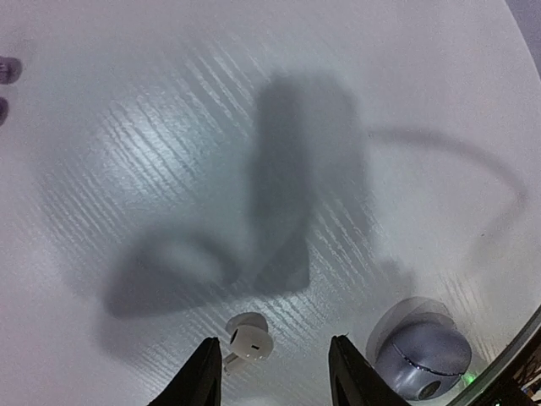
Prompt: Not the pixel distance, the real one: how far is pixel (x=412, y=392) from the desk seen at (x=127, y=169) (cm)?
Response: 16.9 centimeters

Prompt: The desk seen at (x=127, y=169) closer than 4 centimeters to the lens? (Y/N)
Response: N

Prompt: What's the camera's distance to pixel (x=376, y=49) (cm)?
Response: 10.5 centimeters

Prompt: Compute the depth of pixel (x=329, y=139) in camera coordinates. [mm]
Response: 109 millimeters

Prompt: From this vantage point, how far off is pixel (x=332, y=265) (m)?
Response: 0.120 meters

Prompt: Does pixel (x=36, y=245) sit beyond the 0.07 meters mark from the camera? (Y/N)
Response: Y

